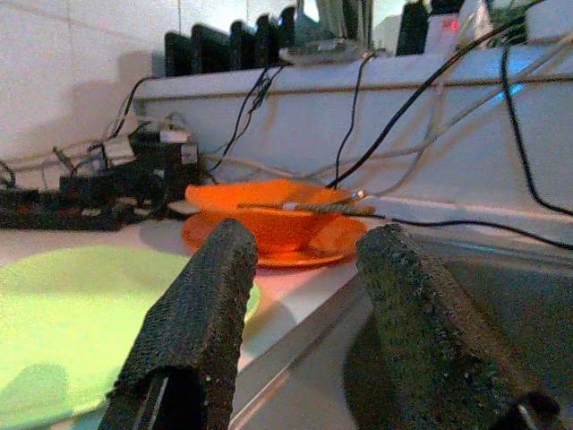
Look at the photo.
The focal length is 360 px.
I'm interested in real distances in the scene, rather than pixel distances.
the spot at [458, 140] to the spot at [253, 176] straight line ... 341 mm
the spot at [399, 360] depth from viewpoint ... 78 mm
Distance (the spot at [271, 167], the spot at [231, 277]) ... 571 mm
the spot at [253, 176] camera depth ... 655 mm
